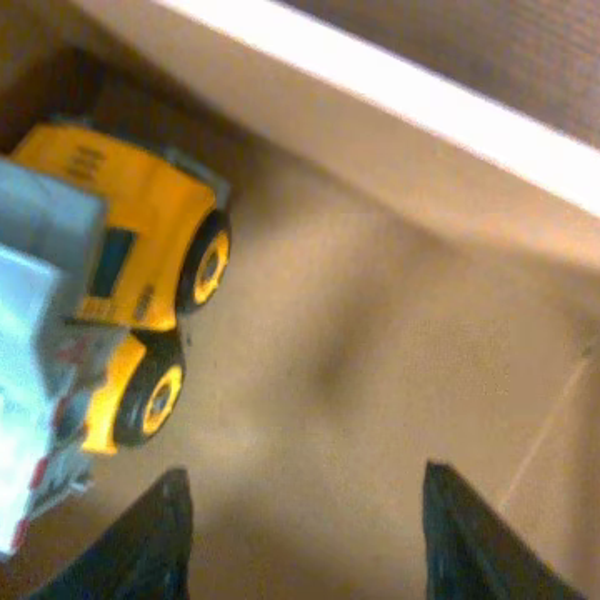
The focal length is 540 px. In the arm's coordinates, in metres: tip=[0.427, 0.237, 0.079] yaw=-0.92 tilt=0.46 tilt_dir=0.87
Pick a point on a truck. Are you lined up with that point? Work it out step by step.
Truck: at (24, 289)
Where the gripper would land: (320, 408)
Gap right in the picture ≈ -0.053 m
Gap up in the picture ≈ 0.036 m
Picture right, in the arm's axes = (cos(yaw), sin(yaw)) = (cos(-0.92), sin(-0.92)) = (0.606, -0.796)
Picture up, in the arm's axes = (-sin(yaw), cos(yaw)) = (0.796, 0.606)
Move = gap right · picture right + gap up · picture up = -0.053 · (0.606, -0.796) + 0.036 · (0.796, 0.606) = (-0.003, 0.064) m
New position = tip + move = (0.427, 0.237) + (-0.003, 0.064) = (0.424, 0.301) m
Distance to move = √((-0.003)² + 0.064²) = 0.064 m
Lined up (within 0.02 m)? 0.064 ≥ 0.02, so no
